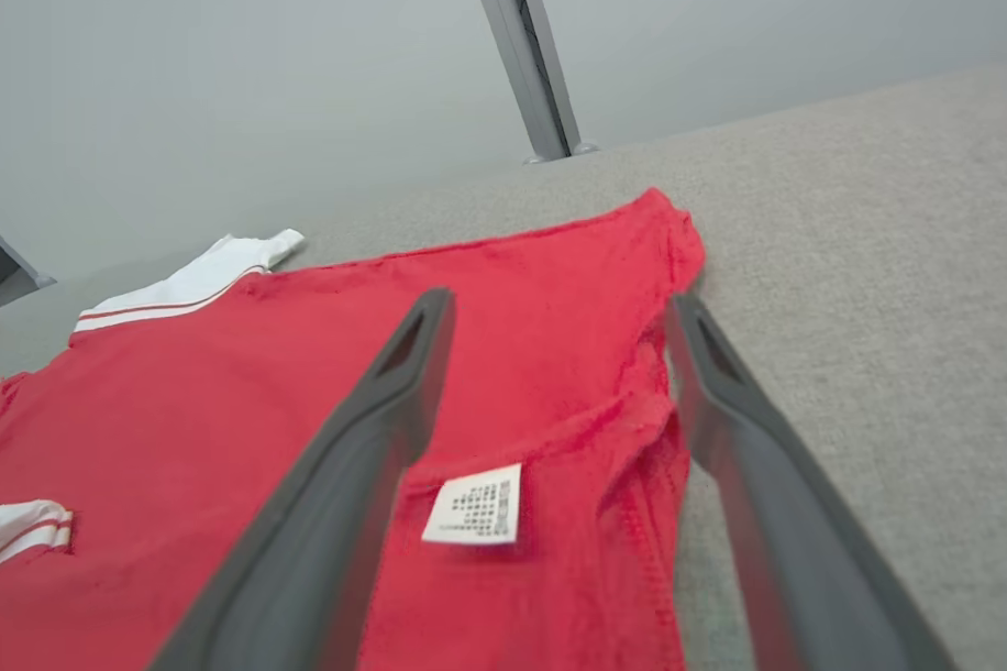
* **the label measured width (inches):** 1.0
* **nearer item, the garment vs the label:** label
